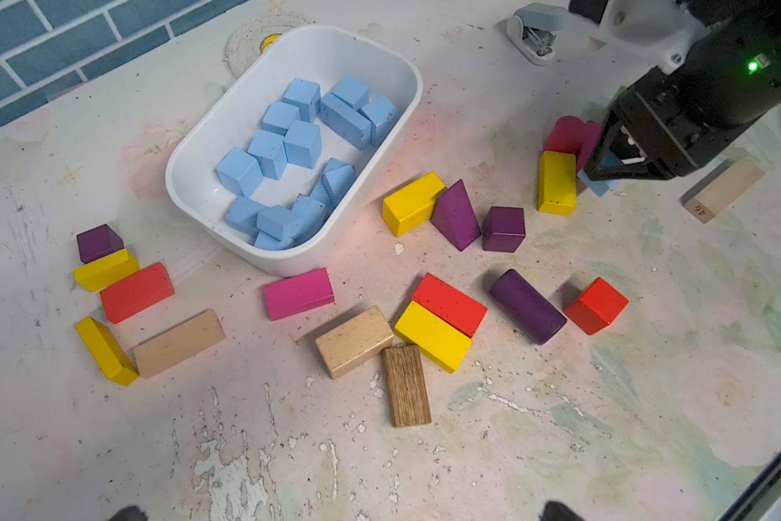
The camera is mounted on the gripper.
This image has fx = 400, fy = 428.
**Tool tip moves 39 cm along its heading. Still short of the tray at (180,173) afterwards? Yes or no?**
No.

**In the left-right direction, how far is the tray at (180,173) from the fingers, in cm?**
Centering the tool tip on the tray at (180,173) calls for a sideways translation of 15 cm left.

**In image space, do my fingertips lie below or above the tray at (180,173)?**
In the picture, the fingertips are below the tray at (180,173).

